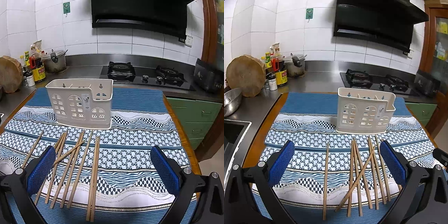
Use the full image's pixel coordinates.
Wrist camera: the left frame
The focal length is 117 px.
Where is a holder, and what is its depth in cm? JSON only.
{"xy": [81, 103], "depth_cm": 31.1}
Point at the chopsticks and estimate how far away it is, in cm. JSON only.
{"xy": [72, 171], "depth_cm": 25.3}
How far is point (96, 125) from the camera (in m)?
0.36
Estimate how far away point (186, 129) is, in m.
0.79
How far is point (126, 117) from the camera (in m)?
0.40
